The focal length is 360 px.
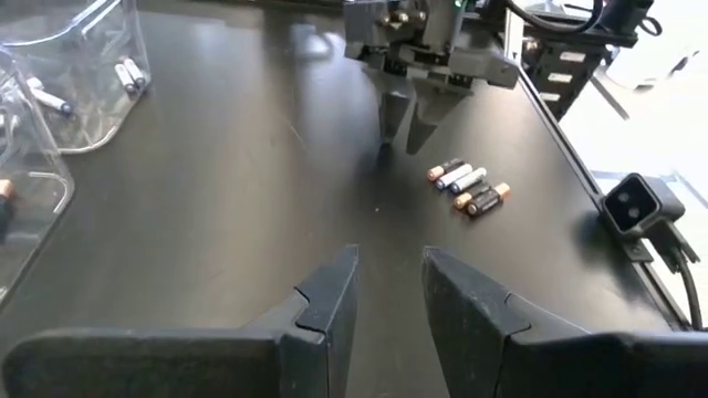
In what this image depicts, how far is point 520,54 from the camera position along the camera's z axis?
1.858 feet

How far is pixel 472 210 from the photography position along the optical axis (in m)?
0.322

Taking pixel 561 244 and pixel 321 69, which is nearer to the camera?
pixel 561 244

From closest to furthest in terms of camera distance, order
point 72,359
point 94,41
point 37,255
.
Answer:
point 72,359, point 37,255, point 94,41

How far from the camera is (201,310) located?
0.240 meters

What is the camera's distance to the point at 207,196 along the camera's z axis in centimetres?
30.4

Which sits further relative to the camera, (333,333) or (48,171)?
(48,171)

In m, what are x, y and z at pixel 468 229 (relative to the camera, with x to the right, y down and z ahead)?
(0.098, 0.024, 0.316)

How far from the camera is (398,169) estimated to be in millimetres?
355

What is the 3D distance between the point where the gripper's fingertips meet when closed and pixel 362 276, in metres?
0.167

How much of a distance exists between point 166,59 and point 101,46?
0.133m

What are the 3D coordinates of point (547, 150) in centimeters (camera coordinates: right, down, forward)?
(21.6, -5.9, 40.5)

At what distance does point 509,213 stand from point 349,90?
0.772 ft

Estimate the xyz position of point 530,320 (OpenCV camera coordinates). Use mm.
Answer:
(30, 21, 62)

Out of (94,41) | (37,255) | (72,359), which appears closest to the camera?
(72,359)

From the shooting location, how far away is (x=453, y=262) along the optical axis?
0.092 metres

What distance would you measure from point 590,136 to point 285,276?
213.2cm

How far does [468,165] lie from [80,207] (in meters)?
0.344

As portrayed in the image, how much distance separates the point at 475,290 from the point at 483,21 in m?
0.677

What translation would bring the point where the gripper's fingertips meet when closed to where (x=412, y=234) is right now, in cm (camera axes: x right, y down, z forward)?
(3.6, 0.8, 19.4)

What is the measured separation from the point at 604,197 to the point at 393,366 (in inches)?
10.77

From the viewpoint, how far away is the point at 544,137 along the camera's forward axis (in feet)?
1.380

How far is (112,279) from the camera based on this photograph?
0.246 metres

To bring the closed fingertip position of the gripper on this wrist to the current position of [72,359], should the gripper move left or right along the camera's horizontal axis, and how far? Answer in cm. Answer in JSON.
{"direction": "left", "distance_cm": 3.9}

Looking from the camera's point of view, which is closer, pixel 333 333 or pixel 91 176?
pixel 333 333

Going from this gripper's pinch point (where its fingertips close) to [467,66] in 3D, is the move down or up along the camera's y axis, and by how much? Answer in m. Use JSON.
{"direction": "up", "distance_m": 0.125}

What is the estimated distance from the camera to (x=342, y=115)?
15.80 inches
